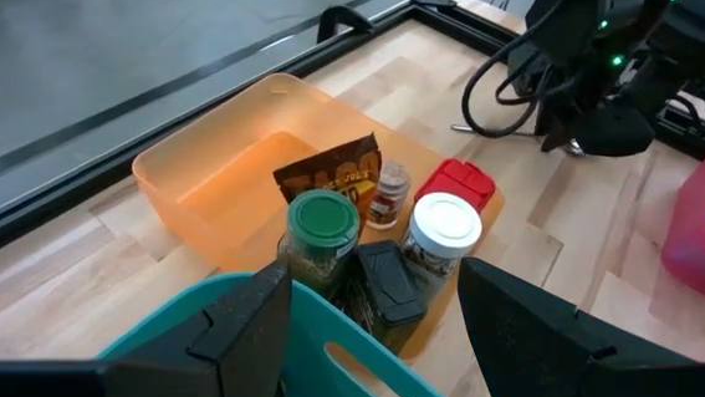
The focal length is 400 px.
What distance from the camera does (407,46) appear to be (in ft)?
2.028

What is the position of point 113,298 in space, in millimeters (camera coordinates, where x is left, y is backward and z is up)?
(183, -299, -76)

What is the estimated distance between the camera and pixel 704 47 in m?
0.467

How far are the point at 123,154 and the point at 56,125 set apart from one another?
1620 mm

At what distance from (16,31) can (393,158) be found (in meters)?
2.471

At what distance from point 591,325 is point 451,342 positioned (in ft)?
0.894

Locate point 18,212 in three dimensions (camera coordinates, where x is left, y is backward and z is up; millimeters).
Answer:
(270, -313, -11)

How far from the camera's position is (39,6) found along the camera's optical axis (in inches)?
84.23

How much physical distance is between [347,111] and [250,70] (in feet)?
5.984

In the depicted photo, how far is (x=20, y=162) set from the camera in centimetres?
146.7

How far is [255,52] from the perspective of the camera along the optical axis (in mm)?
2154

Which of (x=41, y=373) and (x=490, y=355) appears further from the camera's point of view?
(x=490, y=355)

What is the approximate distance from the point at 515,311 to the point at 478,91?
0.539 metres

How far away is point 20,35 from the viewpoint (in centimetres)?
195.5

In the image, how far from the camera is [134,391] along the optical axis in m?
0.038

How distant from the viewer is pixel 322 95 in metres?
0.394

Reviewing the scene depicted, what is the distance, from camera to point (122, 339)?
0.554 ft

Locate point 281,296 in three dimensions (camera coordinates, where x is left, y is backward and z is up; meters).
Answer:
(0.016, -0.090, -0.022)

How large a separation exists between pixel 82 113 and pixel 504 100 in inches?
70.14

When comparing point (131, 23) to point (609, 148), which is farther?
point (131, 23)

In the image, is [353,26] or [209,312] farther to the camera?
[353,26]

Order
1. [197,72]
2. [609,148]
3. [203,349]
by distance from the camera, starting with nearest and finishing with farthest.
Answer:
[203,349] < [609,148] < [197,72]

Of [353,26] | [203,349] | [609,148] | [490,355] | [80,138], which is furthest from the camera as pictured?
[80,138]
